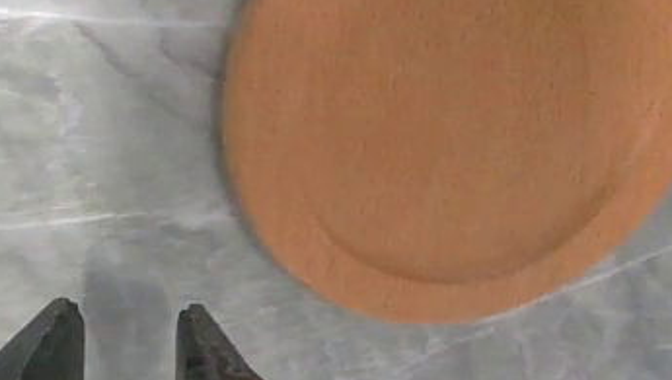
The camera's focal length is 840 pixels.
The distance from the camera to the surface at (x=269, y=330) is 17.0 cm.
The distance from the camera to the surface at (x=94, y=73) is 14.0 cm.
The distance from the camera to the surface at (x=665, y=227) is 19.0 cm.
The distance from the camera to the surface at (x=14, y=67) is 13.5 cm.
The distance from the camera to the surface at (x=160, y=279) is 15.8 cm.
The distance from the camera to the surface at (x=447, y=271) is 17.0 cm.
